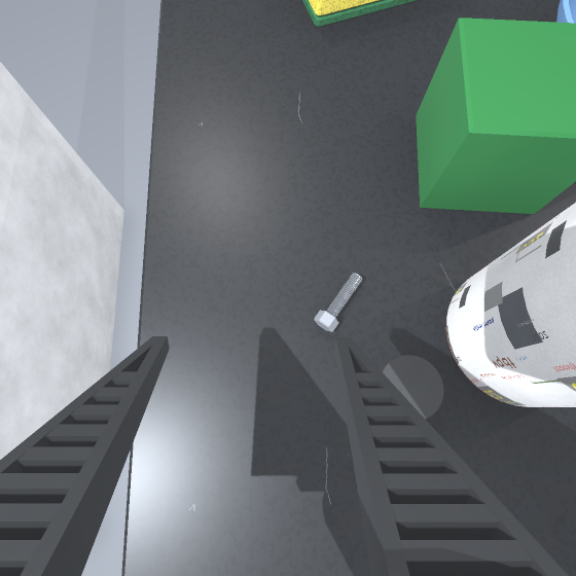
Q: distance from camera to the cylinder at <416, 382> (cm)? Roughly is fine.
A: 15
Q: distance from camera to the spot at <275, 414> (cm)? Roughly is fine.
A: 17
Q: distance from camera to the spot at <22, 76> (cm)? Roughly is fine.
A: 112
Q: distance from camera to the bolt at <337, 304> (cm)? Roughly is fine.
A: 18
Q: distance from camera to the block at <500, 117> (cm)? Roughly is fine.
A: 15
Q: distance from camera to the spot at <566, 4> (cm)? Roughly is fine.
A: 19
